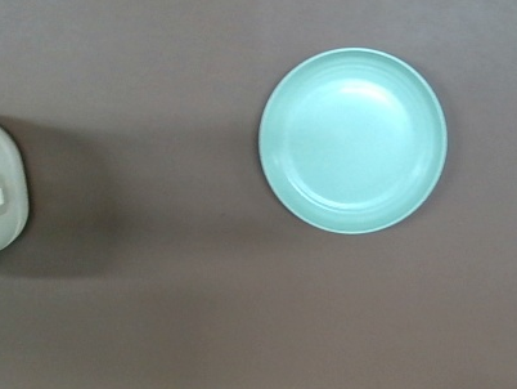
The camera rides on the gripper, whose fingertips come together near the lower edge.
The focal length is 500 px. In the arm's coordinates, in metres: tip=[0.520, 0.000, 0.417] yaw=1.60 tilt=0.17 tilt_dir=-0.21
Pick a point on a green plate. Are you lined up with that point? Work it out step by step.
Green plate: at (354, 129)
Going straight down, the gripper lands at: (336, 158)
Offset right in the image ~ 0.020 m
Offset up in the image ~ 0.031 m
Image right, in the arm's axes = (cos(yaw), sin(yaw)) = (cos(1.60), sin(1.60)) = (-0.029, 1.000)
Image up, in the arm's axes = (-sin(yaw), cos(yaw)) = (-1.000, -0.029)
Move = offset right * image right + offset up * image up = 0.020 * (-0.029, 1.000) + 0.031 * (-1.000, -0.029) = (-0.032, 0.019) m
New position = tip + move = (0.520, 0.000) + (-0.032, 0.019) = (0.488, 0.019) m
Distance to move = sqrt((-0.032)**2 + 0.019**2) = 0.037 m
Lined up (within 0.02 m)? 0.037 >= 0.02, so no
